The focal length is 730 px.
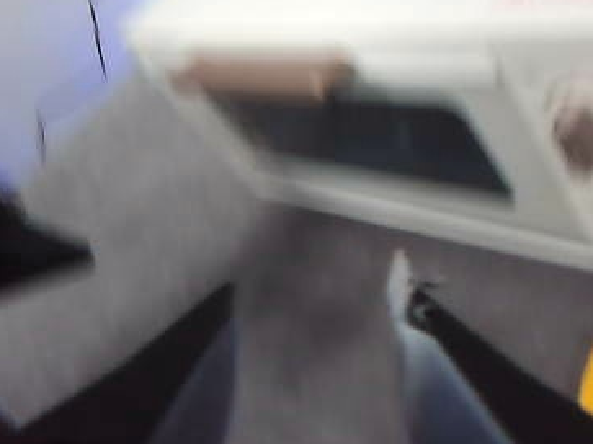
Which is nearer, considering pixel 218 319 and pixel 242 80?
pixel 218 319

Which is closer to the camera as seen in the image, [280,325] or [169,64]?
[169,64]

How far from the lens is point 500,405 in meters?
0.089

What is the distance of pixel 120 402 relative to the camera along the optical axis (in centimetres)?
8.9

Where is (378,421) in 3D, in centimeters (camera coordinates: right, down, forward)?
(4.8, 11.5, 43.7)

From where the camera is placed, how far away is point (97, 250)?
0.709 m

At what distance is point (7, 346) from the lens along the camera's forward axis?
0.686m

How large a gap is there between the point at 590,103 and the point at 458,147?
0.097 metres

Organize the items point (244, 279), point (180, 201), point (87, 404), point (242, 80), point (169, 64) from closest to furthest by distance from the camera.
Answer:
point (87, 404) → point (242, 80) → point (169, 64) → point (244, 279) → point (180, 201)

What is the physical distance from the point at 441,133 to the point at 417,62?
0.054 meters

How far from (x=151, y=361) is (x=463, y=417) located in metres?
0.041

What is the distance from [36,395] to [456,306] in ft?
1.179

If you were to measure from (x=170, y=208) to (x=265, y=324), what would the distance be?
0.205 m

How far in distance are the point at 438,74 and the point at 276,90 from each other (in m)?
0.082

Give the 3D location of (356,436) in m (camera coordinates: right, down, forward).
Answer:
(0.035, 0.124, 0.439)

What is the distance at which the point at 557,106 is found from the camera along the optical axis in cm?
29.6

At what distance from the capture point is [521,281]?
44.2 cm

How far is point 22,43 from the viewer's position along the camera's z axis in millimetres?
1118

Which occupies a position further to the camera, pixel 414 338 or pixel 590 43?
pixel 590 43

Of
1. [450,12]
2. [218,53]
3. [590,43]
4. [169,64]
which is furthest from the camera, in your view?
[169,64]

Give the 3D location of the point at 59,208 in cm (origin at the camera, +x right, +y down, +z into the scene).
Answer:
(-25.5, -1.6, 80.5)

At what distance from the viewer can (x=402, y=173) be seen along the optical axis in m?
0.433

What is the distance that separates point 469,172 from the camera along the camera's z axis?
0.387 metres
